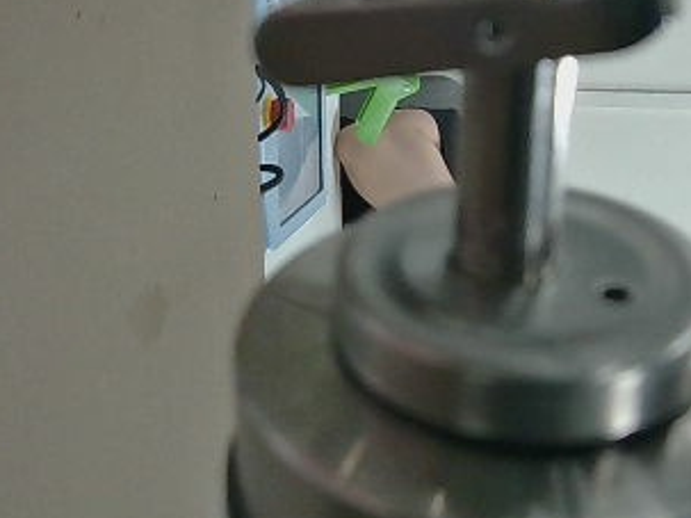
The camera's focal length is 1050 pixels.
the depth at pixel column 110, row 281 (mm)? 427 mm.
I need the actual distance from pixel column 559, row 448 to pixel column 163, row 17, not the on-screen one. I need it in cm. 35.9 cm.
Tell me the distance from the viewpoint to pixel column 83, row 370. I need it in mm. 410 mm.
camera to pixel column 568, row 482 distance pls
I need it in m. 0.140 m.
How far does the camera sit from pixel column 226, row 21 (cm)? 54.1 cm.
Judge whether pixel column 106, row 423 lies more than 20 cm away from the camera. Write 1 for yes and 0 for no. 1
